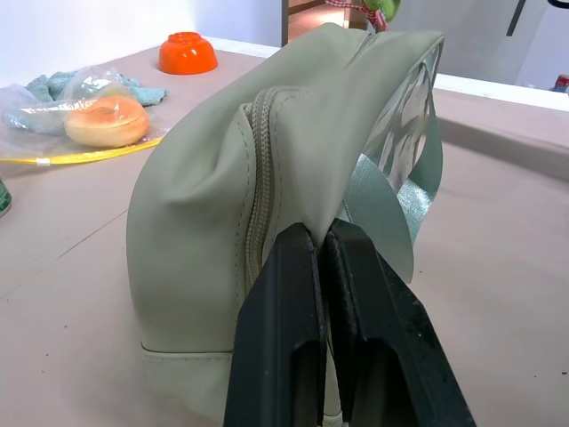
1. Report the depth value at the zipper at <259, 169>.
a. 1.6 cm
b. 10.3 cm
c. 5.6 cm
d. 3.0 cm
b
2. hey which is further back, point <329, 116> or point <469, 132>
a. point <329, 116>
b. point <469, 132>
b
3. I'm wondering how far point <371, 214> is from the zipper at <259, 169>.
a. 7.5 cm
b. 4.3 cm
b
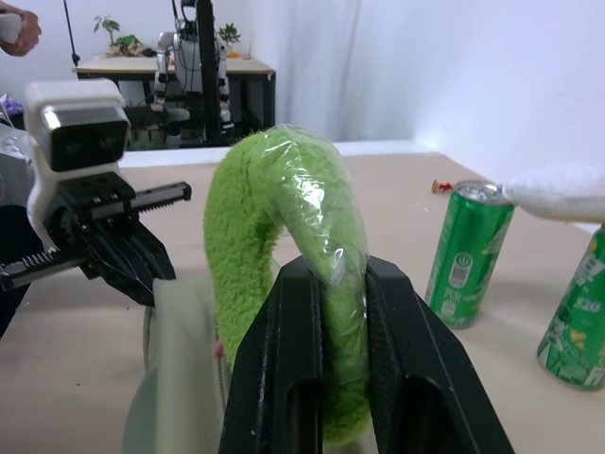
4. Report the depth value at the plush at <283, 208>.
a. 1.9 cm
b. 8.5 cm
c. 0.9 cm
d. 4.1 cm
b
5. hey which is further back, point <214, 218> or point <89, 256>
a. point <214, 218>
b. point <89, 256>
b
6. I'm wondering how far the plush at <283, 208> is from point <428, 332>.
a. 4.0 cm
b. 5.7 cm
a
